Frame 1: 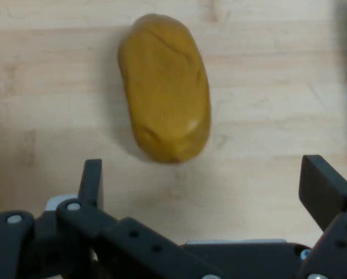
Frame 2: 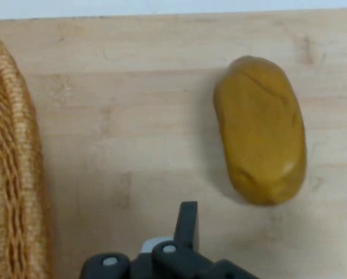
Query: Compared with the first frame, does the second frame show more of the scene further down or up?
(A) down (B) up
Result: B
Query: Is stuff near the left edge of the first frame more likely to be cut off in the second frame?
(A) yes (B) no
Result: B
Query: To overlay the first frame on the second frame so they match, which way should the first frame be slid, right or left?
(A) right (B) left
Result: A
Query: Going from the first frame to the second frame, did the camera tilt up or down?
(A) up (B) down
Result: A
